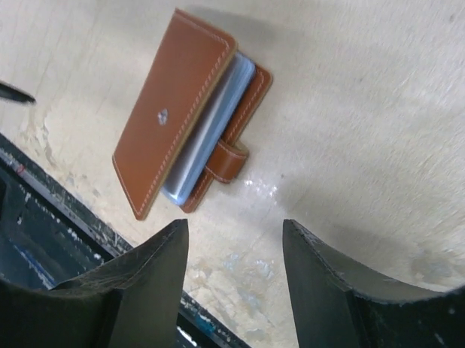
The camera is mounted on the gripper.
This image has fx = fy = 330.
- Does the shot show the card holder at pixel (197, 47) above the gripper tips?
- yes
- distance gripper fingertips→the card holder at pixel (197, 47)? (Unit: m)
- 0.091 m
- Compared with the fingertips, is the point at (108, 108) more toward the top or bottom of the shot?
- top
